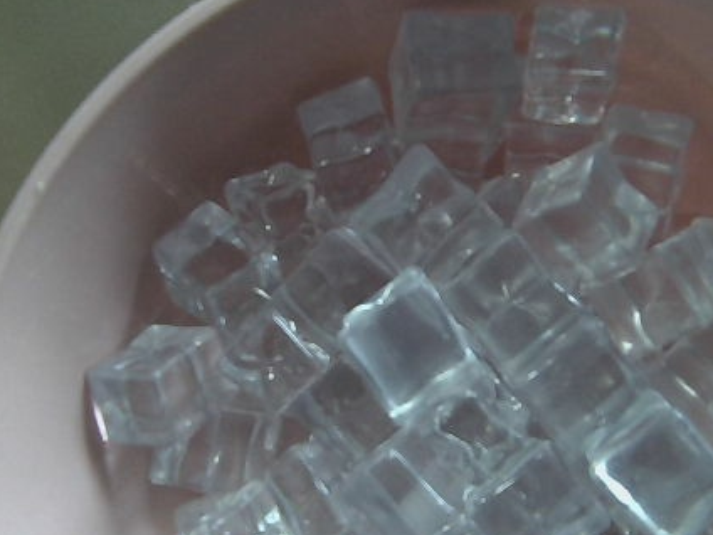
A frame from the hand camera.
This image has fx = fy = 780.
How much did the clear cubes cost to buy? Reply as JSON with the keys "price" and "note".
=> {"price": null, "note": "The photo doesn't show what the cubes cost, so I can't tell."}
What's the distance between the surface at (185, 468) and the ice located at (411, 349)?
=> 0.07 m
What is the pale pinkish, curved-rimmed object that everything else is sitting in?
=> A bowl
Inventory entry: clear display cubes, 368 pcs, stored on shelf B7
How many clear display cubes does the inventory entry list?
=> 368 pcs
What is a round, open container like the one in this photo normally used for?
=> It is normally used for holding or serving food or other small items.
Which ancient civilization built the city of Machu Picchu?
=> The Inca
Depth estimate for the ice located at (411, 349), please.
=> 0.15 m
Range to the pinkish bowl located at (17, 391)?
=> 0.15 m
